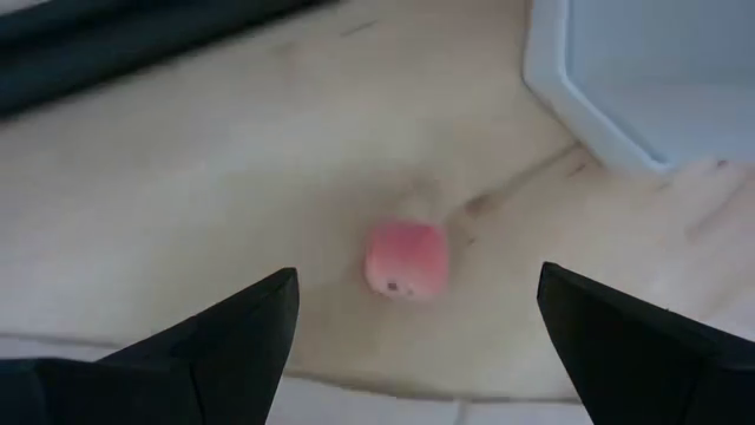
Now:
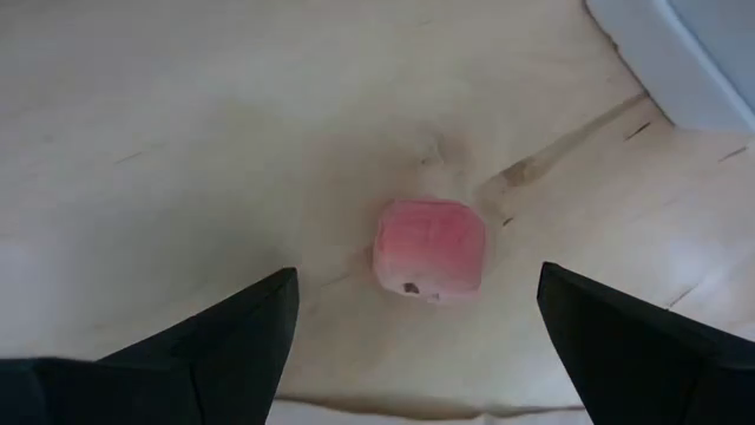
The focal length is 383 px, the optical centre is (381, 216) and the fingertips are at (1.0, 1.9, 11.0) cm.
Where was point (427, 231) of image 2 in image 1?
[406, 245]
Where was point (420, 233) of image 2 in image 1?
[400, 246]
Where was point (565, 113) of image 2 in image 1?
[515, 158]
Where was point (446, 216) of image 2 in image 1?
[422, 234]
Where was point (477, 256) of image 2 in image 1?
[447, 264]
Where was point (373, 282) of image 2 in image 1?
[365, 286]
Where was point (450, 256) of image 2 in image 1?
[421, 261]
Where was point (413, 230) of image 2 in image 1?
[395, 244]
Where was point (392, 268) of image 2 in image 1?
[378, 272]
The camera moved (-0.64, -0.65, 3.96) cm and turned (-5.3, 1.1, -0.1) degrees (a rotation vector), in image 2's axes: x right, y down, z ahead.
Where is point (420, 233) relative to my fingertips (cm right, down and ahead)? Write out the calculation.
Same point in image 1: (400, 246)
Lens distortion: small
With the camera's turn undone = (400, 246) rotated by (5.3, -1.1, 0.1) degrees = (393, 211)
Parallax in x = 393 − 420 = -27 px
Pixels from centre = 393 − 381 = 12 px
Depth = (focal length × move right − pixels from centre × move ahead) / parallax = (383 × (-0.64) − 12 × 3.96) / (-27) = (-245.12 − 47.52) / (-27) = -292.64 / (-27) = 10.8 cm
Right of the camera = (x − centre x) × depth / focal length = (420 − 381) × 10.8 / 383 = 1.1 cm
Down from the camera = (y − centre y) × depth / focal length = (233 − 216) × 10.8 / 383 = 0.5 cm
From the fingertips = (right, down, depth) − fingertips = (1.1, 0.5, 10.8) − (1.0, 1.9, 11.0) = (0.1, -1.4, -0.2) cm
Between the fingers? maybe
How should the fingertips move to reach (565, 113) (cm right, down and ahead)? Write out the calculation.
Same point in image 1: (515, 158)
Lens distortion: small
With the camera's turn undone = (515, 158) rotated by (5.3, -1.1, 0.1) degrees = (509, 122)
Parallax in x = 509 − 565 = -56 px
Pixels from centre = 509 − 381 = 128 px
Depth = (focal length × move right − pixels from centre × move ahead) / parallax = (383 × (-0.64) − 128 × 3.96) / (-56) = (-245.12 − 506.88) / (-56) = -752 / (-56) = 13.4 cm
Right of the camera = (x − centre x) × depth / focal length = (565 − 381) × 13.4 / 383 = 6.4 cm
Down from the camera = (y − centre y) × depth / focal length = (113 − 216) × 13.4 / 383 = -3.6 cm
From the fingertips = (right, down, depth) − fingertips = (6.4, -3.6, 13.4) − (1.0, 1.9, 11.0) = (5.4, -5.5, 2.4) cm
Between the fingers? no
